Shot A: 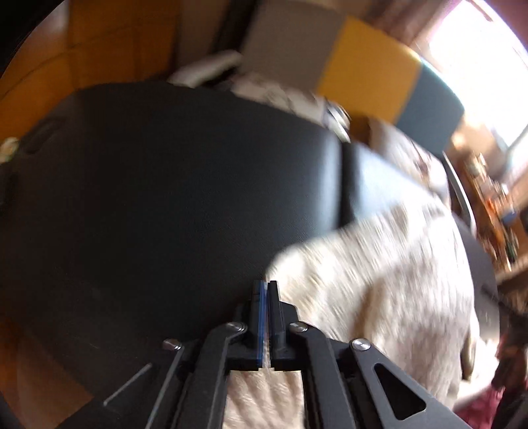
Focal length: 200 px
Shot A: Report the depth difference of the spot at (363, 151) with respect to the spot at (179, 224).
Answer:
6.2 inches
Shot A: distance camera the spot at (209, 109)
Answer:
12.7 inches
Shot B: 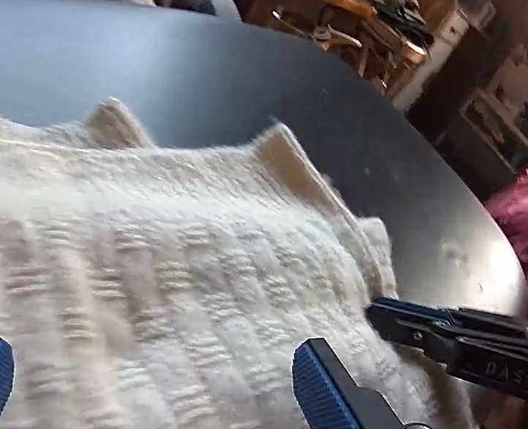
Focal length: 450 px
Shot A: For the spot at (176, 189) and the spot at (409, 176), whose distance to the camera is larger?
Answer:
The spot at (409, 176)
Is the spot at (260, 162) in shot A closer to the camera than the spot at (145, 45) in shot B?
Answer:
Yes
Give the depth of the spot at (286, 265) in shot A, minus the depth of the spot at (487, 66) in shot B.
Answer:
-87.8 inches
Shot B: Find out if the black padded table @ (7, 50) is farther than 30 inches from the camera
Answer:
No
